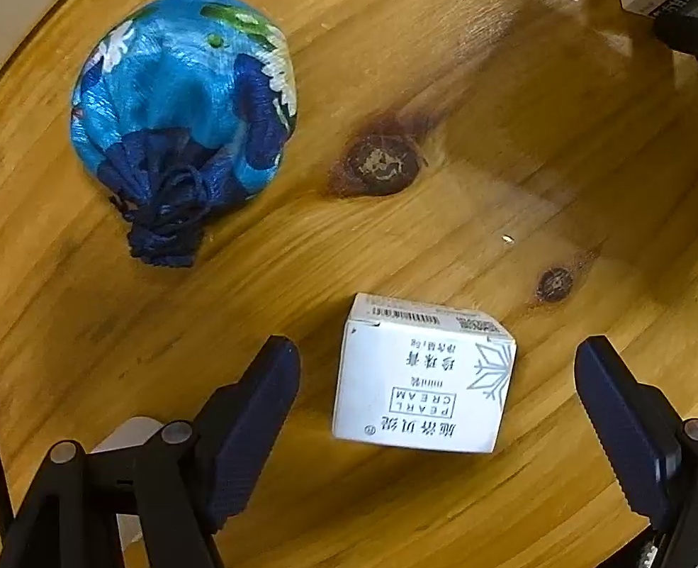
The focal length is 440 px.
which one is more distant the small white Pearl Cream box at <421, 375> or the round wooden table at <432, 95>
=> the round wooden table
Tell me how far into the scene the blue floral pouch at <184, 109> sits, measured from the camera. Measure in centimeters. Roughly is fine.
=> 11 centimeters
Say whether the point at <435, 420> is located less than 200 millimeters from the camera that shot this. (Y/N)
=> Y
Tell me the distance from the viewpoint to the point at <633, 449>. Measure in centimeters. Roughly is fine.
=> 7 centimeters
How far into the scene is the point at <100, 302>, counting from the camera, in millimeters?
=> 151 millimeters
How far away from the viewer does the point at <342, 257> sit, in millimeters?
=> 142 millimeters
